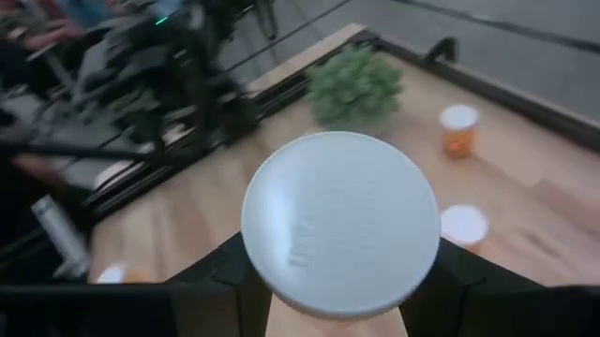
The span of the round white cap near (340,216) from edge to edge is 0.046 m.
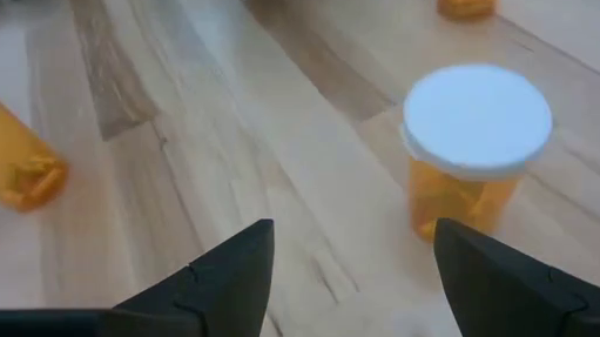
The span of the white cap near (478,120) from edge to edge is 0.043 m.
